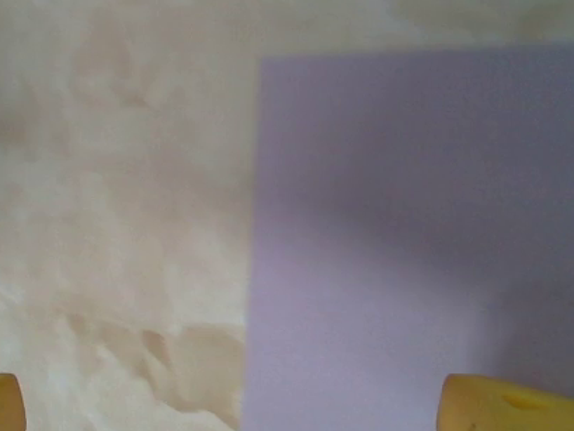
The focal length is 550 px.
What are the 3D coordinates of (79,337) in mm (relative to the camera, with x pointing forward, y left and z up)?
(176, 68, -40)

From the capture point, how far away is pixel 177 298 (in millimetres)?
149

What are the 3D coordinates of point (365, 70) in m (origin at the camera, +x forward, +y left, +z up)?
(0.114, -0.016, 0.030)

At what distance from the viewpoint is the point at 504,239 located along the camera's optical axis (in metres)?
0.103

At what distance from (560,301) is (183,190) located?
9.0 cm

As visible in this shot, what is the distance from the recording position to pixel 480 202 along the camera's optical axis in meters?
0.104

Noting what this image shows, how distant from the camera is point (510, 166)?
0.101 m

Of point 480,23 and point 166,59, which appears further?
point 166,59

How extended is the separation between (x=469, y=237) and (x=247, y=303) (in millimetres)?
55

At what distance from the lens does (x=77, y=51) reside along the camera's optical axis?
16.5cm

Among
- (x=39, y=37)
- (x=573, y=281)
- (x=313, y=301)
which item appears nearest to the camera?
(x=573, y=281)

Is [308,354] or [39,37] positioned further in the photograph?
[39,37]

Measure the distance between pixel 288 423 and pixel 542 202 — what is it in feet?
0.246

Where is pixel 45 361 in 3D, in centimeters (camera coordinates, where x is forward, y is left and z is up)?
(18.8, 8.5, -5.2)

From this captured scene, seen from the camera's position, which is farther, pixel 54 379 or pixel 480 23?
pixel 54 379

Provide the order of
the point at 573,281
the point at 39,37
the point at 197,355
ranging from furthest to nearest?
the point at 39,37 > the point at 197,355 > the point at 573,281

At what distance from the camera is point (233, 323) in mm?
139

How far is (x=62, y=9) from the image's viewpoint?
0.168m

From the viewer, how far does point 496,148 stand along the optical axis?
10.2 centimetres

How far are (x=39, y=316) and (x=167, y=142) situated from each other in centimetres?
8.8

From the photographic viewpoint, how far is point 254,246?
0.133 m

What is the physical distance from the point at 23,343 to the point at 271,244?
12.1 cm
